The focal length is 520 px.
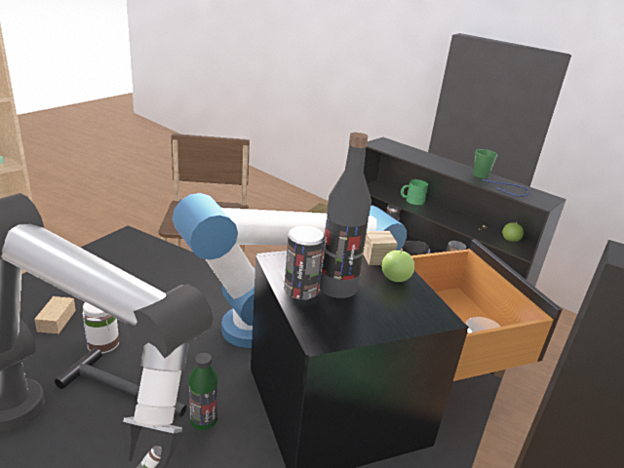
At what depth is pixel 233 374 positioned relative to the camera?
46.75 inches

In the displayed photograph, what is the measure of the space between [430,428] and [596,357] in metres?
0.830

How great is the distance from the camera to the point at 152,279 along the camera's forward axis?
1493 millimetres

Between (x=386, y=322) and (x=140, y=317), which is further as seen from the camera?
(x=386, y=322)

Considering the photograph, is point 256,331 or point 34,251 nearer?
point 34,251

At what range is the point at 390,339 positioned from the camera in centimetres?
86.2

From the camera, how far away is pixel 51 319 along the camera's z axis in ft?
4.075

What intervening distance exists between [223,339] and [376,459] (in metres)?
0.482

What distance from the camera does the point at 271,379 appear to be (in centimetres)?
103.0

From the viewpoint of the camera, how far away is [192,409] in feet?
3.370

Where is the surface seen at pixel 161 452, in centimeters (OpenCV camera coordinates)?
(-22.1, 32.2, 76.4)

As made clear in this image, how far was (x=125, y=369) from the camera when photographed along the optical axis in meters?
1.175

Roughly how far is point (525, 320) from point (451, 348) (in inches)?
10.22

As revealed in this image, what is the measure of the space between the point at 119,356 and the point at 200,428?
298 mm

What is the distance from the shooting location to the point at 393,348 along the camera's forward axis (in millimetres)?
869

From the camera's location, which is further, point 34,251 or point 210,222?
point 210,222

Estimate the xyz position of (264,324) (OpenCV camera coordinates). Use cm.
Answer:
(-9.5, 18.2, 104.3)
